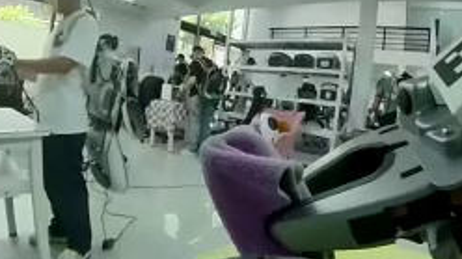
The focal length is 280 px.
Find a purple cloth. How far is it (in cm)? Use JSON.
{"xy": [250, 183], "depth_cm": 16.7}
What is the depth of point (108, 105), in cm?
141.8
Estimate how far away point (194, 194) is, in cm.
275.2
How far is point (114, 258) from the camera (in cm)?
147.3
